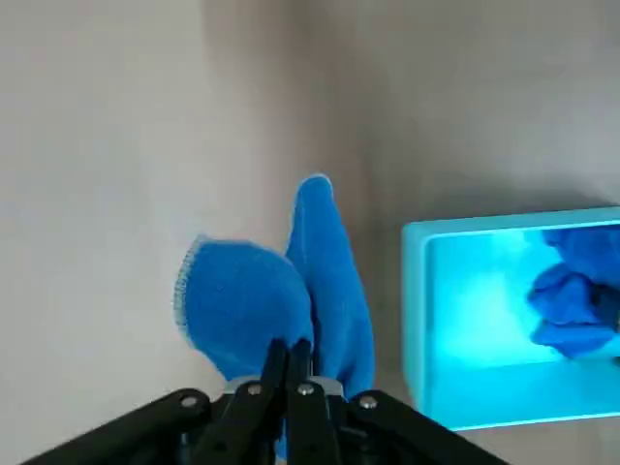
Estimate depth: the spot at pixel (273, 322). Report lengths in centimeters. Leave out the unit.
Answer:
15.4
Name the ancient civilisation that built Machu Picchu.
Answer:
The Inca
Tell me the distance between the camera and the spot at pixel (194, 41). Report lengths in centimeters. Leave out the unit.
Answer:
41.4
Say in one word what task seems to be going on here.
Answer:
Tidying
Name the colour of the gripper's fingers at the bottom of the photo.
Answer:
Black
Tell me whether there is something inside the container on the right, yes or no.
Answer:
Yes, there is
